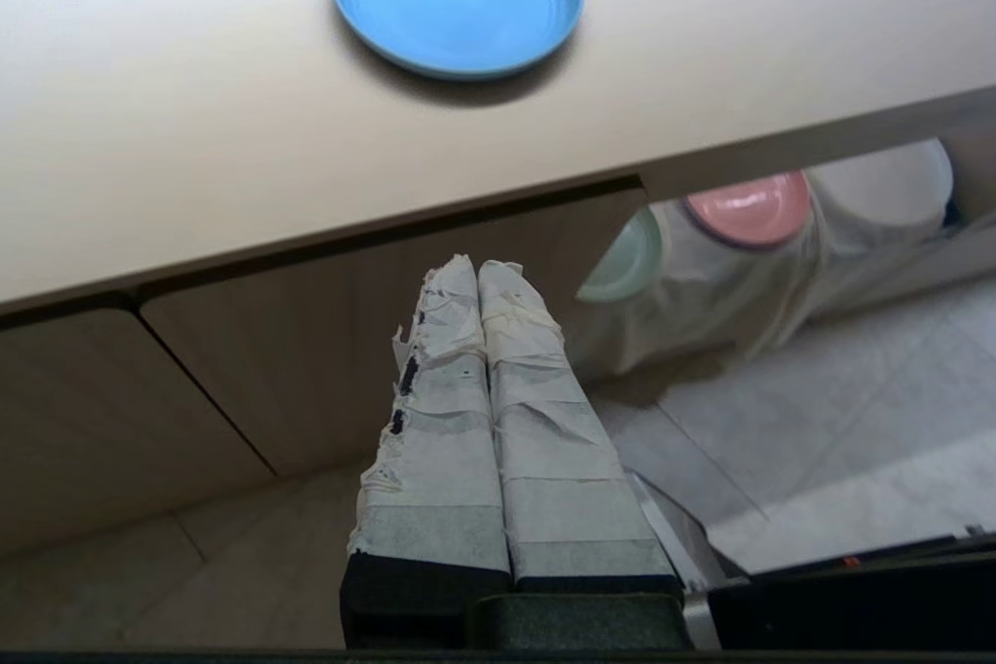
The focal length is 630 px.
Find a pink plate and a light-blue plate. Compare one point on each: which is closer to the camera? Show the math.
Pink plate: at (754, 212), depth: about 95.0 cm
Light-blue plate: at (463, 19), depth: about 50.1 cm
Comparison: 50.1 < 95.0
Answer: light-blue plate
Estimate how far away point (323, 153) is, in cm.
44.9
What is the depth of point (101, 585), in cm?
111.7
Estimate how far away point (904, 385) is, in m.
1.41
